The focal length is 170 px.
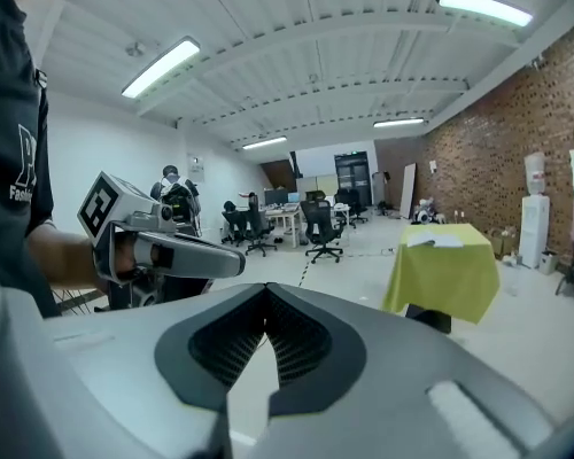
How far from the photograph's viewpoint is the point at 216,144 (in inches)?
149.05

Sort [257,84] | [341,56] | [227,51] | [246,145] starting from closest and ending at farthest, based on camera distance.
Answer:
[227,51], [341,56], [257,84], [246,145]

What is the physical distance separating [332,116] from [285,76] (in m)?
2.02

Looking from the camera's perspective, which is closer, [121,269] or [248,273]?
[121,269]

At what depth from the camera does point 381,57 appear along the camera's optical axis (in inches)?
62.55

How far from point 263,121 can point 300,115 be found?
0.88m

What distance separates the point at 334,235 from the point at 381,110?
130.47 inches

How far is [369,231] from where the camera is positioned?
432.5 centimetres

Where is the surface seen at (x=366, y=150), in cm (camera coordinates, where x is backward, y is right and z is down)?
(-568.1, 298.0, -276.4)

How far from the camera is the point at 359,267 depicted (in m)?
2.49

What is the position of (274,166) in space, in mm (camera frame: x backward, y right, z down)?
(-5396, -375, -2043)

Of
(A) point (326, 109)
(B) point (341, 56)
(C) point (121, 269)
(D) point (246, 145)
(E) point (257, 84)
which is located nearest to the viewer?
(C) point (121, 269)

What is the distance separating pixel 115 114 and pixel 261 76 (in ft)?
7.83

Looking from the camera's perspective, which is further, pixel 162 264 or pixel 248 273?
pixel 248 273

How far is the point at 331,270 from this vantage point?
254.7 cm

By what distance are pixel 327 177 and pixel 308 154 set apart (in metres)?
1.03

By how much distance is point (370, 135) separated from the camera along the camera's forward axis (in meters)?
4.25

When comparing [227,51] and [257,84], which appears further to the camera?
[257,84]

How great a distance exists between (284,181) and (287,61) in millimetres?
3904

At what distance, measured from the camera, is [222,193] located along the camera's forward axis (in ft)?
13.35

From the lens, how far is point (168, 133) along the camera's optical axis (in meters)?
2.54

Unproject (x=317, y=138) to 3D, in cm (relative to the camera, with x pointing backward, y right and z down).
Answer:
(-453.1, 92.7, -258.8)

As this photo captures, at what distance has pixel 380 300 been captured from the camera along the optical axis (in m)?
1.73
